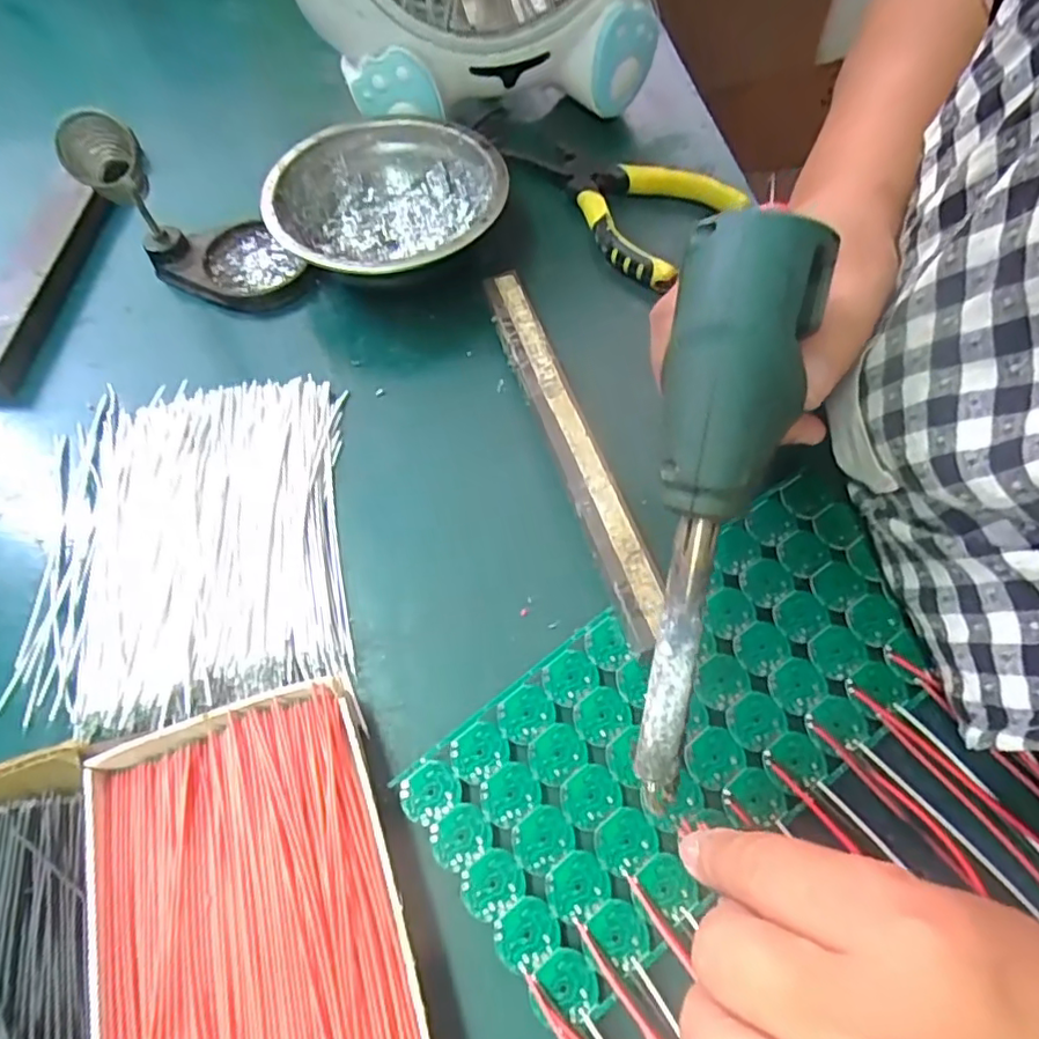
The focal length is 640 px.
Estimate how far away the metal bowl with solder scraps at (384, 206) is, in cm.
35.1
